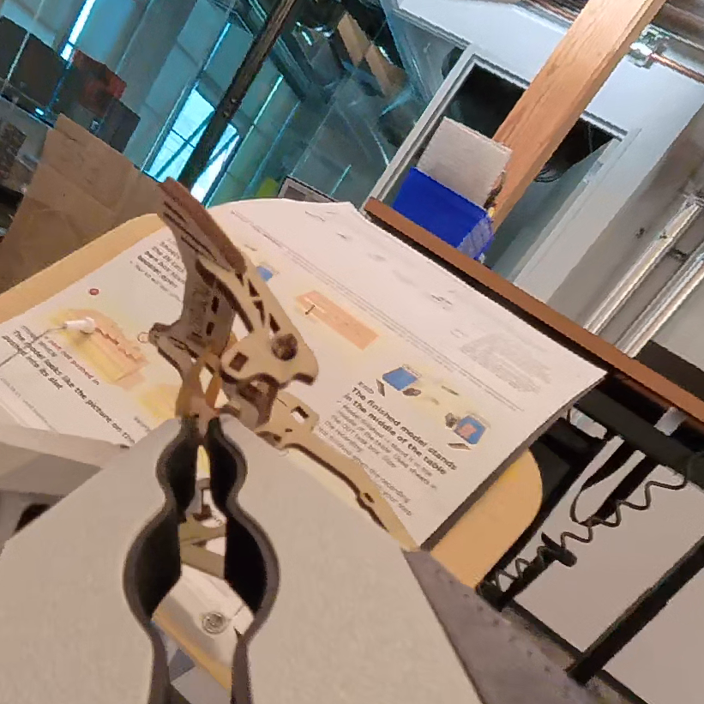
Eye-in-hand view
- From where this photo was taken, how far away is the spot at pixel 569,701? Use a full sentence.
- The camera's distance to the spot at pixel 569,701 comes out to 8 centimeters.
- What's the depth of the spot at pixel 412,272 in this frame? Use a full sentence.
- Relative to the camera, the spot at pixel 412,272 sits at a depth of 61 centimeters.
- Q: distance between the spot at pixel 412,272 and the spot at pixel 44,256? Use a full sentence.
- The vector from the spot at pixel 412,272 to the spot at pixel 44,256 has a length of 329 centimeters.
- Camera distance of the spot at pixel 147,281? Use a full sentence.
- Seen from the camera, the spot at pixel 147,281 lies at a depth of 47 centimeters.
